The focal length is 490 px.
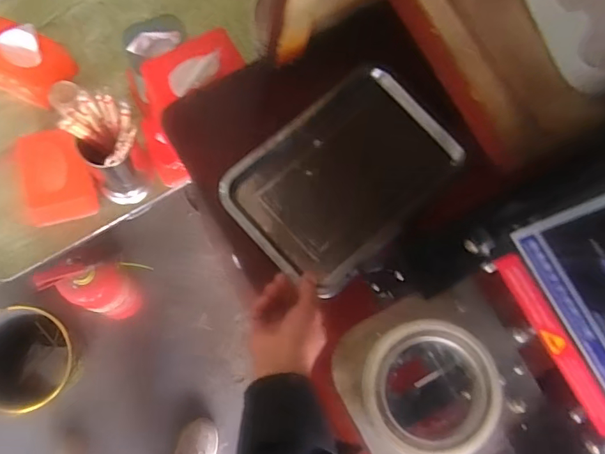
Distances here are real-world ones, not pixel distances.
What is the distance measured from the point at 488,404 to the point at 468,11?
31.4 centimetres

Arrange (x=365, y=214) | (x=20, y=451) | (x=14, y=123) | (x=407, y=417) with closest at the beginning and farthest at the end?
(x=407, y=417)
(x=365, y=214)
(x=14, y=123)
(x=20, y=451)

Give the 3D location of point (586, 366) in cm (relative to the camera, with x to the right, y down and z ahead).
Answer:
(20.1, 10.2, 36.3)

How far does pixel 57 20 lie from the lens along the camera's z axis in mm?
938

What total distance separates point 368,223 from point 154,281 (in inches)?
31.94

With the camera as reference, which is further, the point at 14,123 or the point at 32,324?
the point at 32,324

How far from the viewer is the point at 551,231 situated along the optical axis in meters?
0.335

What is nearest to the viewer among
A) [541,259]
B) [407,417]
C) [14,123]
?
[541,259]

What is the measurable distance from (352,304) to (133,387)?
0.882m

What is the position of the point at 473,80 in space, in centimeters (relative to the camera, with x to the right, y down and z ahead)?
(12.2, -10.4, 38.2)

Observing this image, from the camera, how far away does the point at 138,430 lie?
1.216 metres

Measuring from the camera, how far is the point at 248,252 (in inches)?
23.73

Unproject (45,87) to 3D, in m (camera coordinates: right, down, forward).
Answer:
(-0.468, -0.249, 0.863)

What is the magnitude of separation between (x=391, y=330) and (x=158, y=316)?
0.982m

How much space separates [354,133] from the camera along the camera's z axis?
66.5cm

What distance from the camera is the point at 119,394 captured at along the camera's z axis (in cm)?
122.0

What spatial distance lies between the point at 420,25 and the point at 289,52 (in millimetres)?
288

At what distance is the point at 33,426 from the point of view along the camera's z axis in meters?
1.098

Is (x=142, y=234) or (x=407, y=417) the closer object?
(x=407, y=417)

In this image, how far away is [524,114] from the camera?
36.9 cm

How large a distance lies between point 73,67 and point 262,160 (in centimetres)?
51.0

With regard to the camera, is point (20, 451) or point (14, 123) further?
point (20, 451)

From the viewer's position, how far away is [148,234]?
1.259 metres
